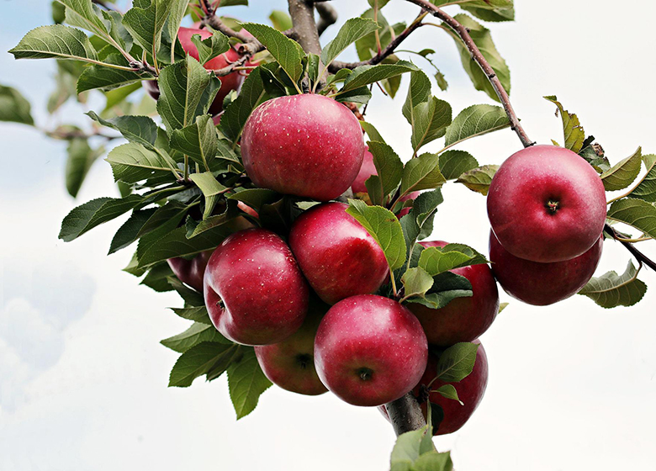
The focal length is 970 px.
Taking depth into account, the dark red apple near (303, 146) and the green leaf near (55, 44) are 20 centimetres apart.
The camera sees the green leaf near (55, 44) at a depth of 67 centimetres.
From the lens, the dark red apple near (303, 146) is about 61 centimetres away.
distance from the point at (352, 383) to the point at (567, 269) is roughly 16 centimetres
The z-distance from the camera to the point at (352, 383) is 60 centimetres.
The 3D distance between the point at (382, 333) and the point at (202, 361) comes to 20 centimetres.
The distance from the camera to the point at (382, 333) is 59 centimetres.
